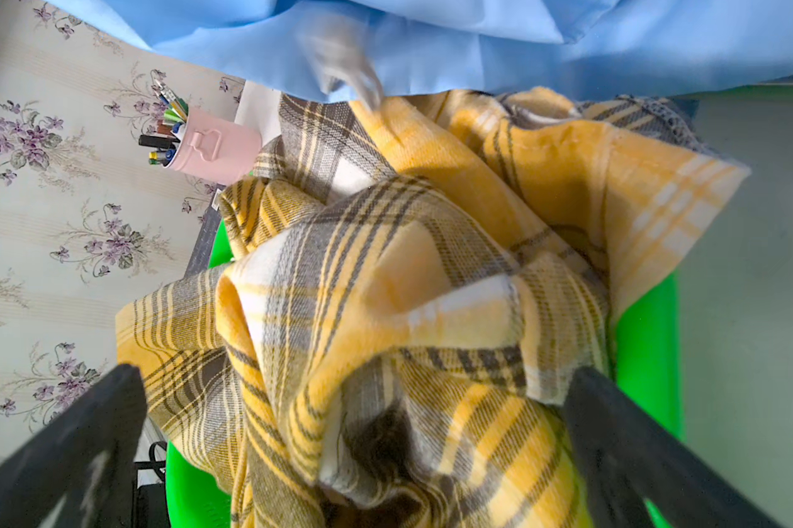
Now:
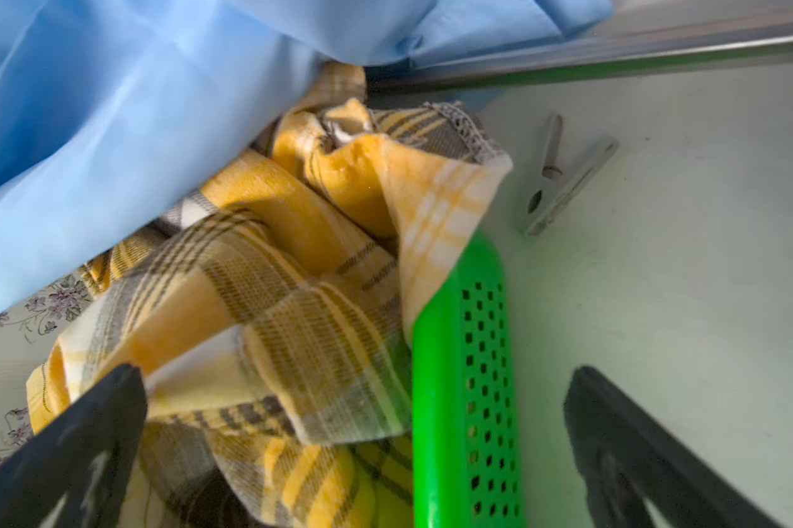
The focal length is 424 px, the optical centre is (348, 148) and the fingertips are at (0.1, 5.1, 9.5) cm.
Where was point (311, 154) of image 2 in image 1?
[495, 132]
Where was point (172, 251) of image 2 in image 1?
[364, 204]
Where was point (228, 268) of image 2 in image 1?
[442, 226]
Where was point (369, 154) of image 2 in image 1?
[578, 139]
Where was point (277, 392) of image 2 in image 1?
[527, 343]
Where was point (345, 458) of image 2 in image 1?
[546, 420]
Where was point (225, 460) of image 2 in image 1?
[417, 404]
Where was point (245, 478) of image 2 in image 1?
[432, 425]
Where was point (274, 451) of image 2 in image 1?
[469, 403]
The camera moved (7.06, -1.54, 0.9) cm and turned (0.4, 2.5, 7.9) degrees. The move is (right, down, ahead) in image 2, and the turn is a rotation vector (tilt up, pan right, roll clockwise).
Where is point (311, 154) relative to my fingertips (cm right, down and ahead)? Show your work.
Same point in image 1: (495, 132)
Lens distortion: small
With the camera's turn undone = (495, 132) rotated by (-0.4, -2.5, -7.9) degrees = (471, 117)
Parallax in x = 471 − 311 = 160 px
Pixels from centre = 471 − 348 = 123 px
Depth = (focal length × move right − pixels from centre × move ahead) ÷ parallax = (424 × 7.06 − 123 × 0.9) ÷ 160 = (2993.44 − 110.7) ÷ 160 = 2882.74 ÷ 160 = 18.0 cm
Right of the camera = (x − centre x) × depth ÷ focal length = (311 − 348) × 18.0 ÷ 424 = -1.6 cm
Down from the camera = (y − centre y) × depth ÷ focal length = (154 − 148) × 18.0 ÷ 424 = 0.3 cm
From the fingertips = (right, down, depth) − fingertips = (-1.6, 0.3, 18.0) − (0.1, 5.1, 9.5) = (-1.7, -4.8, 8.5) cm
Would closing now pinch that exact spot? no
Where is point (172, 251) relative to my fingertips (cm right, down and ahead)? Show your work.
Same point in image 1: (364, 204)
Lens distortion: small
With the camera's turn undone = (364, 204) rotated by (-0.4, -2.5, -7.9) degrees = (353, 205)
Parallax in x = 353 − 172 = 181 px
Pixels from centre = 353 − 348 = 5 px
Depth = (focal length × move right − pixels from centre × move ahead) ÷ parallax = (424 × 7.06 − 5 × 0.9) ÷ 181 = (2993.44 − 4.5) ÷ 181 = 2988.94 ÷ 181 = 16.5 cm
Right of the camera ≈ -6.9 cm
Down from the camera ≈ 3.7 cm
From the fingertips = (right, down, depth) − fingertips = (-6.9, 3.7, 16.5) − (0.1, 5.1, 9.5) = (-7.0, -1.4, 7.0) cm
Would closing now pinch that exact spot? no
